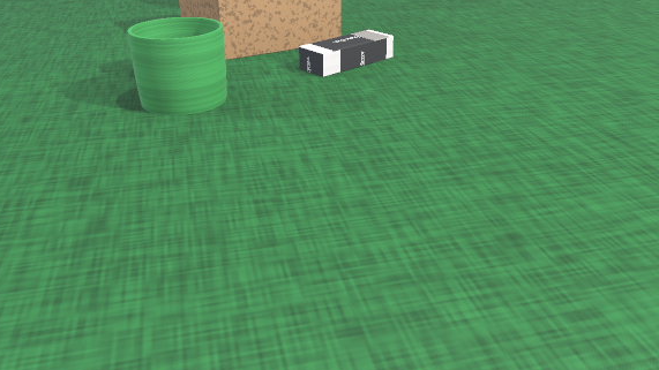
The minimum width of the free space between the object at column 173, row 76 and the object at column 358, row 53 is 7.5 centimetres.
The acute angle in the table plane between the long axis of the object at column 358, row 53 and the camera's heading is 49 deg.
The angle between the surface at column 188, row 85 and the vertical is 2 deg.
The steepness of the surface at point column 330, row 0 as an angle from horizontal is 90 deg.
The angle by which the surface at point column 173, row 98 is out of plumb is 4 deg.
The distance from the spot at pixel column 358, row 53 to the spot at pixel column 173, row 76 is 16.4 centimetres.
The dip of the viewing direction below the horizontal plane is 28 deg.
